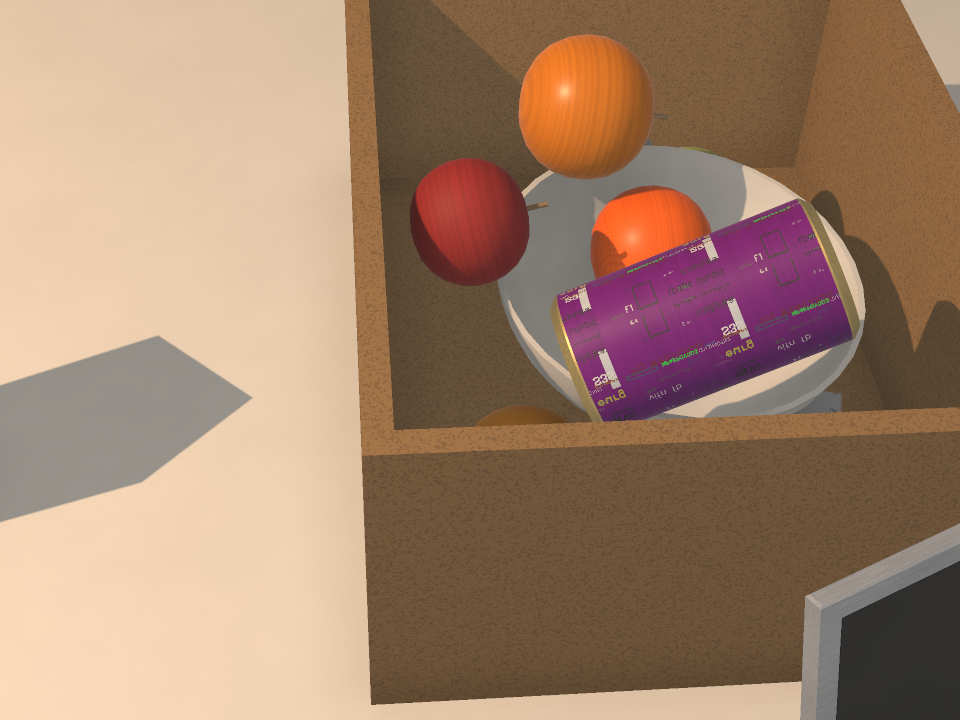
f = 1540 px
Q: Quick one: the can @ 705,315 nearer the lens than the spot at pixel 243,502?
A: yep
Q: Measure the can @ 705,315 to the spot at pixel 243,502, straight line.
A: 27.4 cm
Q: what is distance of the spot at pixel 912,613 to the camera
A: 52.4 cm
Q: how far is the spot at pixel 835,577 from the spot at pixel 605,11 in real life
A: 39.3 cm
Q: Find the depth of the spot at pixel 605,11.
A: 90.8 cm
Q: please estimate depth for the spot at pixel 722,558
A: 65.0 cm
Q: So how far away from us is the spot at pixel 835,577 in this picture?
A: 66.6 cm
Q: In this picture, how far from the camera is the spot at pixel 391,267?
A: 91.9 cm
